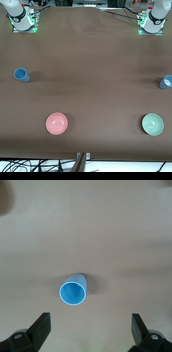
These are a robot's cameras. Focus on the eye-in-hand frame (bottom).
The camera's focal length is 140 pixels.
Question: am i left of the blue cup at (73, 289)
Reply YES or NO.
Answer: NO.

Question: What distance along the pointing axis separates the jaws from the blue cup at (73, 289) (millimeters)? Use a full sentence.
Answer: The forward offset of the blue cup at (73, 289) from the gripper's fingertips along the gripper's axis is 325 millimeters.

